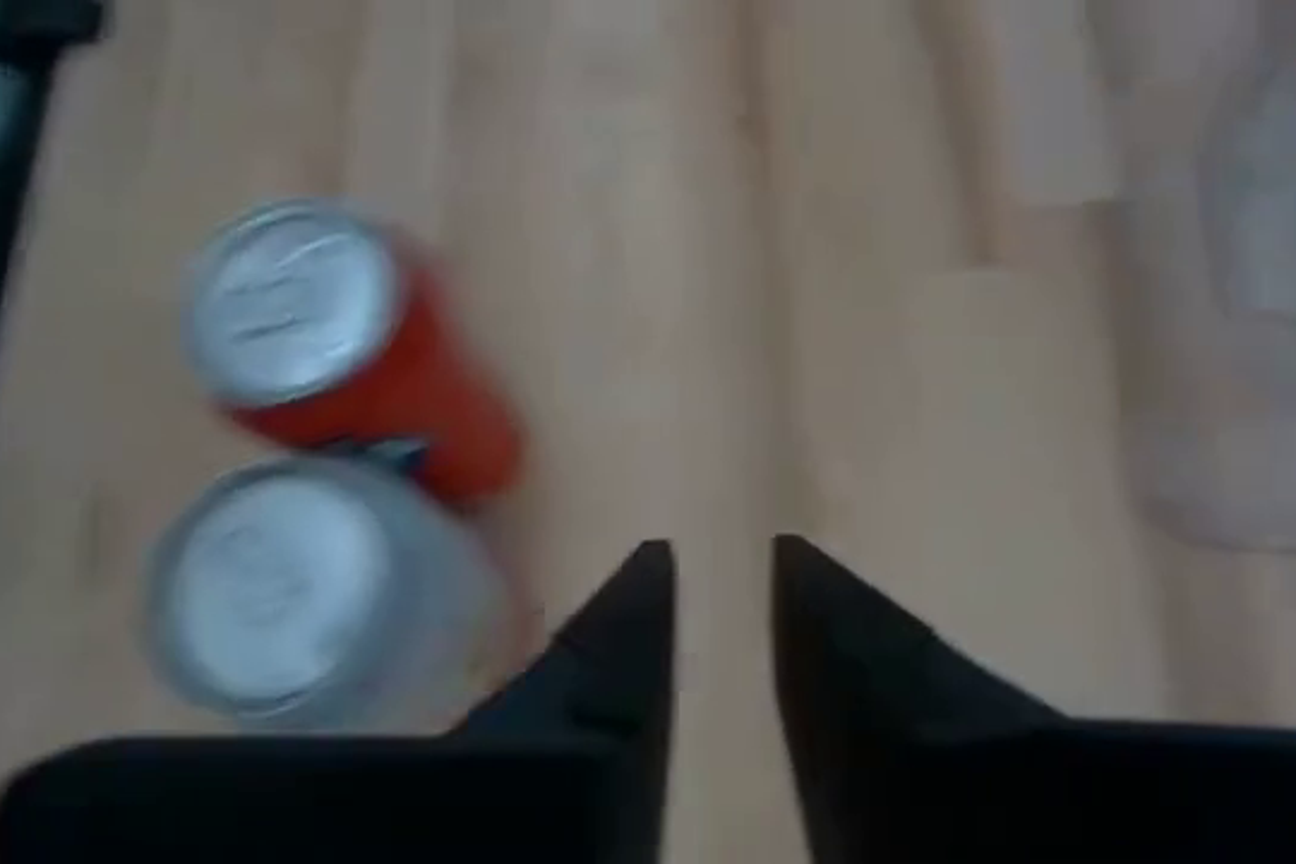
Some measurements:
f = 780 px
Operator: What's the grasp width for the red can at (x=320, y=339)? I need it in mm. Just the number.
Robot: 51
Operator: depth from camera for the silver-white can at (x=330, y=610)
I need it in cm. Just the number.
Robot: 15.9
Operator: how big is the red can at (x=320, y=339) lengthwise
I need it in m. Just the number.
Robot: 0.081
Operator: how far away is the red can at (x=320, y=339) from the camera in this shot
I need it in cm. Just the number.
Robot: 17.8
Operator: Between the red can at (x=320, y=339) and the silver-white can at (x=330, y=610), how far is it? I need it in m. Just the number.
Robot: 0.062
